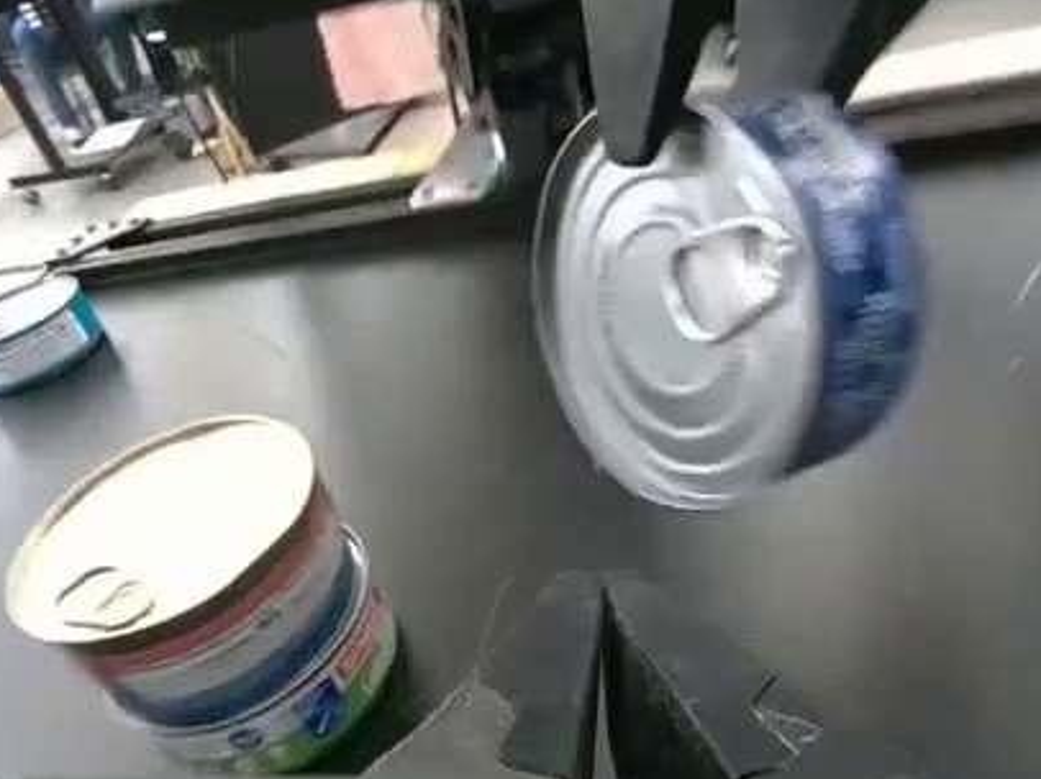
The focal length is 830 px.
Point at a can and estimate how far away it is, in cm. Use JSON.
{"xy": [724, 257], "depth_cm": 14.8}
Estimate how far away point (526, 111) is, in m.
0.486
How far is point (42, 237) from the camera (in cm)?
361.4
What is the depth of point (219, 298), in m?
0.525
